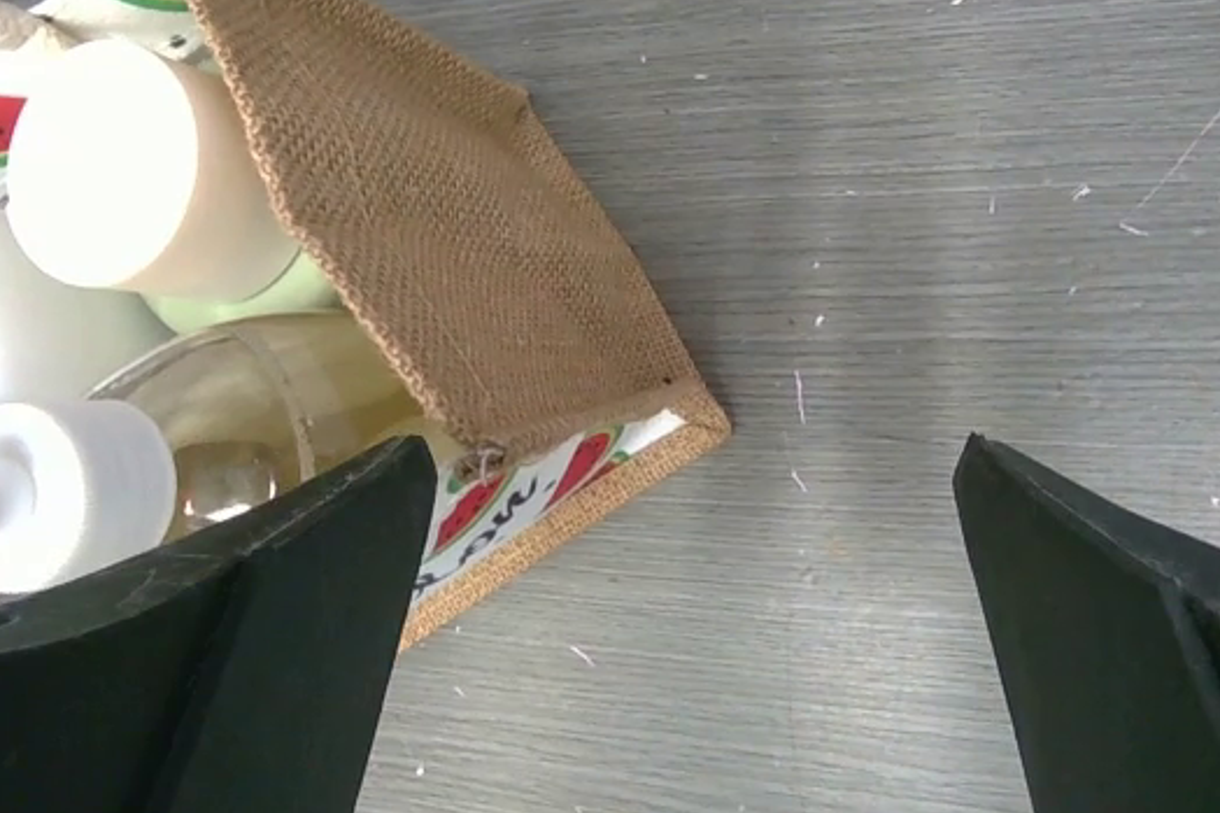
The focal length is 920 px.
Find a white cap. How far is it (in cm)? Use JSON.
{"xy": [136, 182], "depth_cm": 16.9}
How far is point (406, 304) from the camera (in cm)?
17.1
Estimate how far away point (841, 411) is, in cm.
28.7
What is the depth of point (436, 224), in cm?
20.2
